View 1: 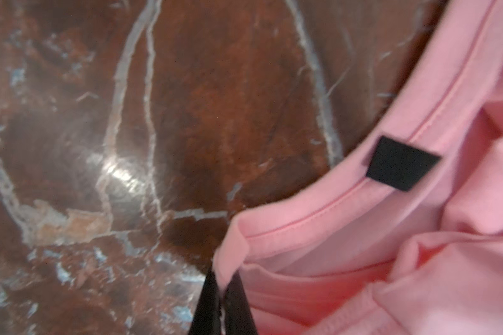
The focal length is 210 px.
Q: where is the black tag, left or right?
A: Right
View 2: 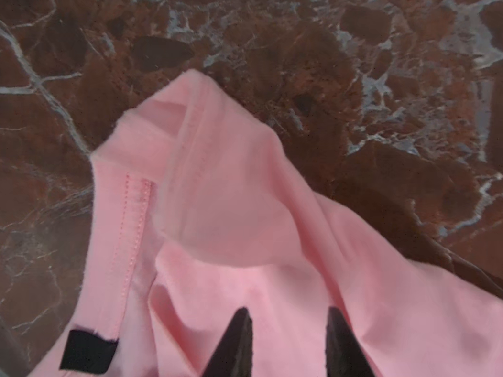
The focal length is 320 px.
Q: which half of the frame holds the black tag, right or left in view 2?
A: Left
